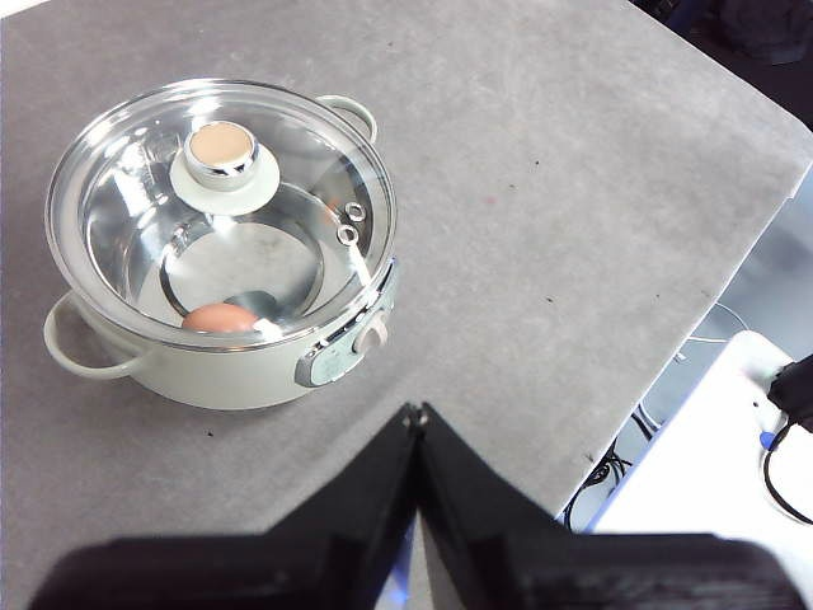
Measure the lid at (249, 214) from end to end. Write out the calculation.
True size ≈ 24.1 cm
Edges: (46, 214), (394, 214)
Size in pixels = 394 − 46 = 348 px
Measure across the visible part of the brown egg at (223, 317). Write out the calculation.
True size ≈ 5.2 cm
Edges: (184, 317), (258, 317)
Size in pixels = 258 − 184 = 74 px
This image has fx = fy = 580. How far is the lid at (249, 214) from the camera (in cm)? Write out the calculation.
Distance from the camera = focal length × true size / size in pixels = 580 × 24.1 / 348 = 40.2 cm
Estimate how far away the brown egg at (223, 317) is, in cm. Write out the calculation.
Distance from the camera = focal length × true size / size in pixels = 580 × 5.2 / 74 = 40.8 cm
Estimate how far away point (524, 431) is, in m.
0.524
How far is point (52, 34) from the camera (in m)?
0.653
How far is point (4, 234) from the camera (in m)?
0.533
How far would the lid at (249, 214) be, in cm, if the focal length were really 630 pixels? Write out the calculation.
Distance from the camera = focal length × true size / size in pixels = 630 × 24.1 / 348 = 43.6 cm
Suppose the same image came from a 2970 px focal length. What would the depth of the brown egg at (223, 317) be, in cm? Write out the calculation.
Distance from the camera = focal length × true size / size in pixels = 2970 × 5.2 / 74 = 208.7 cm
